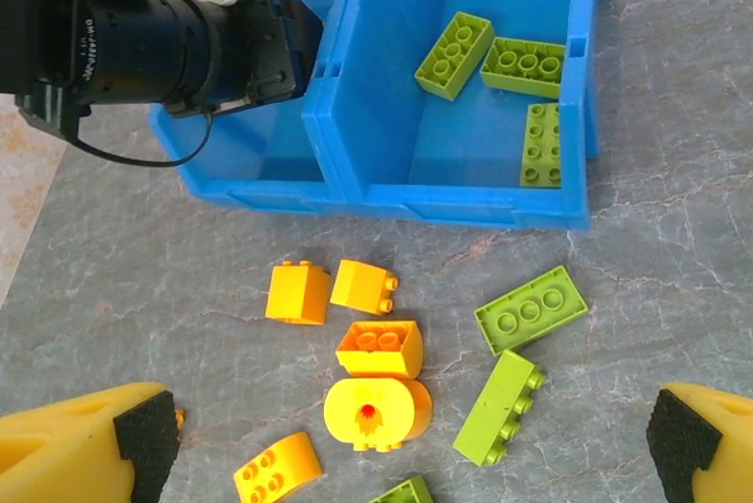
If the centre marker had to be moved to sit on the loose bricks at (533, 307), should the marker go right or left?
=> right
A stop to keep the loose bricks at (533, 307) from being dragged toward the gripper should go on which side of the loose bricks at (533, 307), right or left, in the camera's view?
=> left
